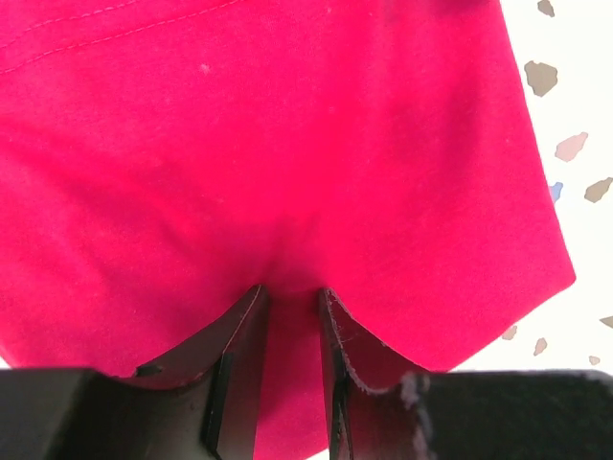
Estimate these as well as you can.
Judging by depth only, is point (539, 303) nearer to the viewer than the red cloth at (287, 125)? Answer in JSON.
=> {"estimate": false}
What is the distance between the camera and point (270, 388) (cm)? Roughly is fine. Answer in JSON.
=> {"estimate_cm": 16}
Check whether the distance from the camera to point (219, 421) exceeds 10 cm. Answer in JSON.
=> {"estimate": false}
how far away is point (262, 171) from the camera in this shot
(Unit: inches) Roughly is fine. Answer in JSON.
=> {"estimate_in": 5}
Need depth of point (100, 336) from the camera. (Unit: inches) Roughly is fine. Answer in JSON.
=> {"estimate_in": 5}
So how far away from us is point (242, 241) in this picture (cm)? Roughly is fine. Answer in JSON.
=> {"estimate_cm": 14}
